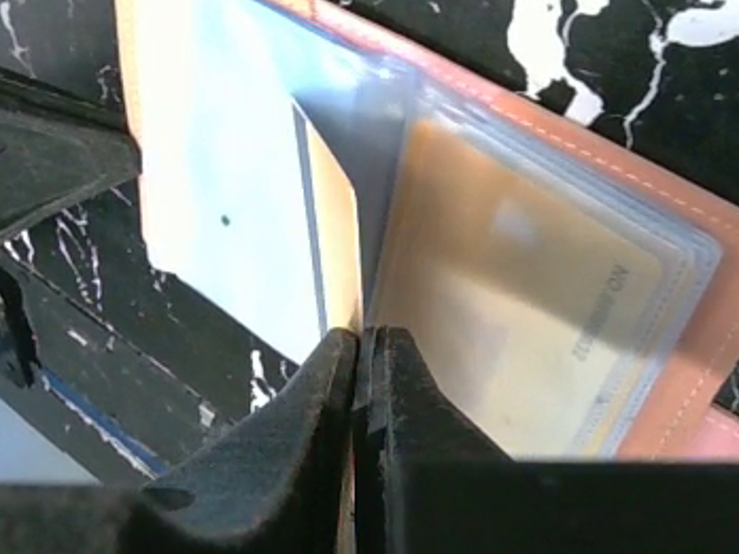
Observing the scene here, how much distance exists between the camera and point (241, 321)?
0.23 metres

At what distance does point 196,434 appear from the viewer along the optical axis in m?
0.32

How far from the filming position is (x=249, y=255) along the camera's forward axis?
0.21 metres

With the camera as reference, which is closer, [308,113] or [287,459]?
[287,459]

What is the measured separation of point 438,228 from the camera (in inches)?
6.67

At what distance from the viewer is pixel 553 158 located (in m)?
0.14

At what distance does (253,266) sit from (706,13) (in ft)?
0.42

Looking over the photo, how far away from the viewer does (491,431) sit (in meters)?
0.19

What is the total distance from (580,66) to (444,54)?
28 millimetres

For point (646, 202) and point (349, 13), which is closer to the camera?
point (646, 202)

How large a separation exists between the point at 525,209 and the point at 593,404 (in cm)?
4.3

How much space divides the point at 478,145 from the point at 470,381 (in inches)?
2.30

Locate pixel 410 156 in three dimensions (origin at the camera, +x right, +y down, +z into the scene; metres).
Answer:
(0.008, -0.024, 0.164)

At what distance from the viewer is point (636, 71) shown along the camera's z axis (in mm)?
133

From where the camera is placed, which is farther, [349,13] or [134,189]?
[134,189]

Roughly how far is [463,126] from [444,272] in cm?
3.5

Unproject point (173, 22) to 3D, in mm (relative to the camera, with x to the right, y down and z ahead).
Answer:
(-44, -57, 187)

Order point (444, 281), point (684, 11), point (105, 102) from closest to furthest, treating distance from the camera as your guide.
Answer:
point (684, 11)
point (444, 281)
point (105, 102)

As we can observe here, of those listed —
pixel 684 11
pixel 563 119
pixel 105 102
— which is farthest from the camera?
pixel 105 102

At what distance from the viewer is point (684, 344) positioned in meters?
0.15

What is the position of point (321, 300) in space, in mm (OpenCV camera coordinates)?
(-11, 5, 201)

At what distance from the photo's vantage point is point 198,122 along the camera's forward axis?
20.1 cm

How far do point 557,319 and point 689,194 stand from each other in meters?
0.04
